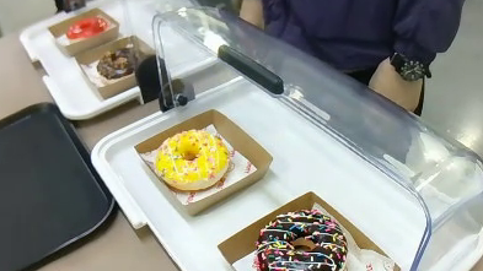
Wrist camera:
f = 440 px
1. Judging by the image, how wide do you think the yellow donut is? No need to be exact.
Just about 9 centimeters.
